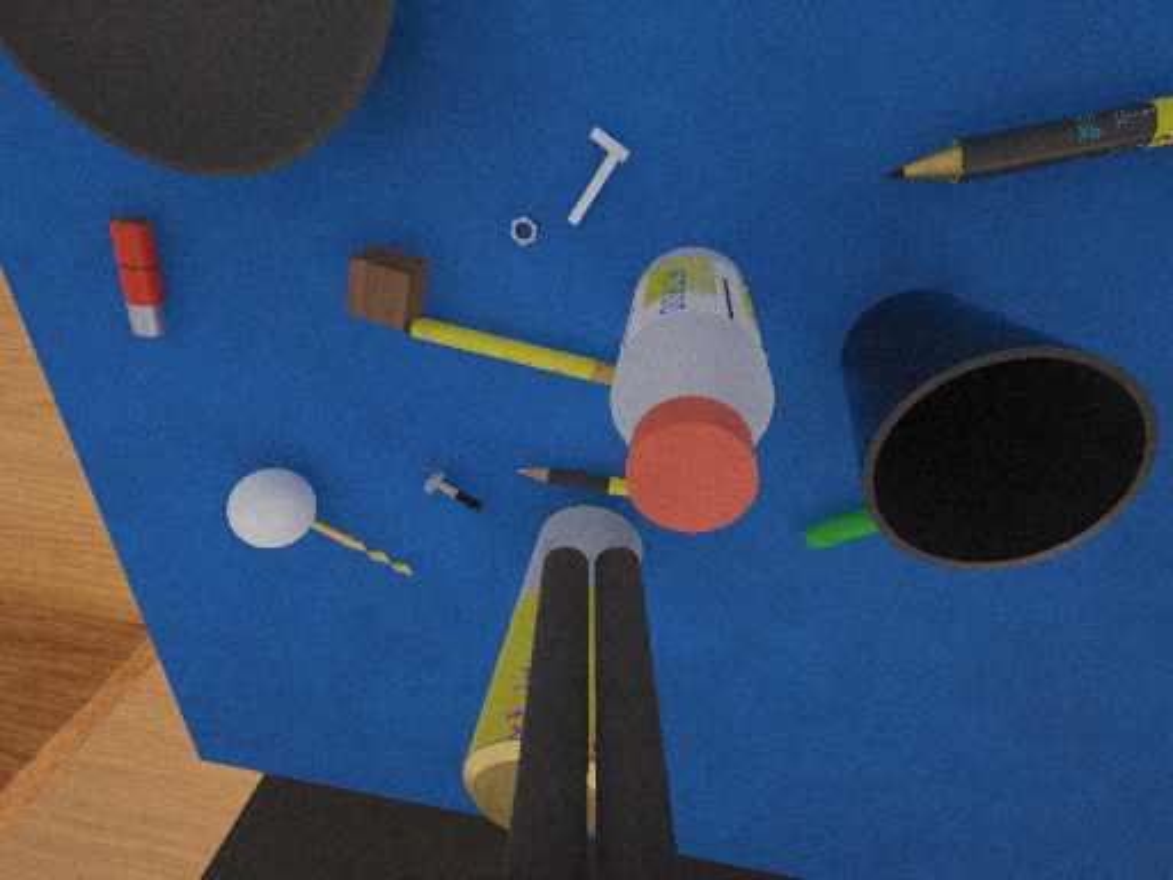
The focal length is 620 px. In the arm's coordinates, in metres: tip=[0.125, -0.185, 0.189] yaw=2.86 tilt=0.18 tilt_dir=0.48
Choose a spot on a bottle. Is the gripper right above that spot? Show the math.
Bottle: at (693, 393)
Spot straight below the gripper: (637, 335)
Error right in the picture ≈ 0.020 m
Error up in the picture ≈ 0.029 m (as if seen from straight overhead; perspective puts the point's pixel below the landing spot)
Picture right, in the arm's axes = (cos(yaw), sin(yaw)) = (cos(2.86), sin(2.86)) = (-0.961, 0.278)
Picture up, in the arm's axes = (-sin(yaw), cos(yaw)) = (-0.278, -0.961)
Move = error right · picture right + error up · picture up = 0.020 · (-0.961, 0.278) + 0.029 · (-0.278, -0.961) = (-0.027, -0.022) m
New position = tip + move = (0.125, -0.185) + (-0.027, -0.022) = (0.098, -0.207) m
Length of the move = √((-0.027)² + (-0.022)²) = 0.035 m
Lined up (within 0.02 m)? 0.035 ≥ 0.02, so no
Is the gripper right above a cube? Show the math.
Cube: at (388, 285)
Spot straight below the gripper: (637, 335)
Error right in the picture ≈ -0.096 m
Error up in the picture ≈ 0.024 m
Picture right, in the arm's axes = (cos(yaw), sin(yaw)) = (cos(2.86), sin(2.86)) = (-0.961, 0.278)
Picture up, in the arm's axes = (-sin(yaw), cos(yaw)) = (-0.278, -0.961)
Move = error right · picture right + error up · picture up = -0.096 · (-0.961, 0.278) + 0.024 · (-0.278, -0.961) = (0.086, -0.050) m
New position = tip + move = (0.125, -0.185) + (0.086, -0.050) = (0.211, -0.235) m
Length of the move = √(0.086² + (-0.050)²) = 0.099 m
Lined up (within 0.02 m)? 0.099 ≥ 0.02, so no
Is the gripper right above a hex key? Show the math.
Hex key: at (601, 173)
Spot straight below the gripper: (637, 335)
Error right in the picture ≈ -0.015 m
Error up in the picture ≈ 0.063 m
Picture right, in the arm's axes = (cos(yaw), sin(yaw)) = (cos(2.86), sin(2.86)) = (-0.961, 0.278)
Picture up, in the arm's axes = (-sin(yaw), cos(yaw)) = (-0.278, -0.961)
Move = error right · picture right + error up · picture up = -0.015 · (-0.961, 0.278) + 0.063 · (-0.278, -0.961) = (-0.003, -0.065) m
New position = tip + move = (0.125, -0.185) + (-0.003, -0.065) = (0.122, -0.250) m
Length of the move = √((-0.003)² + (-0.065)²) = 0.065 m
Lined up (within 0.02 m)? 0.065 ≥ 0.02, so no
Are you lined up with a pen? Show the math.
Pen: at (512, 349)
Spot straight below the gripper: (637, 335)
Error right in the picture ≈ -0.052 m
Error up in the picture ≈ -0.006 m
Picture right, in the arm's axes = (cos(yaw), sin(yaw)) = (cos(2.86), sin(2.86)) = (-0.961, 0.278)
Picture up, in the arm's axes = (-sin(yaw), cos(yaw)) = (-0.278, -0.961)
Move = error right · picture right + error up · picture up = -0.052 · (-0.961, 0.278) + (-0.006) · (-0.278, -0.961) = (0.052, -0.009) m
New position = tip + move = (0.125, -0.185) + (0.052, -0.009) = (0.177, -0.194) m
Length of the move = √(0.052² + (-0.009)²) = 0.053 m
Lined up (within 0.02 m)? 0.053 ≥ 0.02, so no
